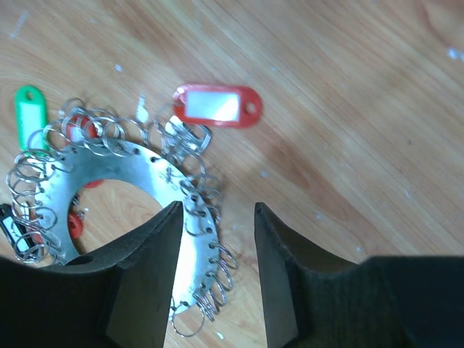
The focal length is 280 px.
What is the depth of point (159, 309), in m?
0.103
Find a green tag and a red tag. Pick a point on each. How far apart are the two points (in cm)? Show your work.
Green tag: at (30, 99), depth ≈ 18.3 cm
Red tag: at (214, 105), depth ≈ 15.3 cm
Difference across the image ≈ 12.4 cm
Depth difference = 18.3 - 15.3 = 3.0 cm
Straight-line distance = √(difference across the image² + depth difference²) = √(12.4² + 3.0²) = 12.8 cm
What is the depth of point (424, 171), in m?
0.139
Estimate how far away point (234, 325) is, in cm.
19.9
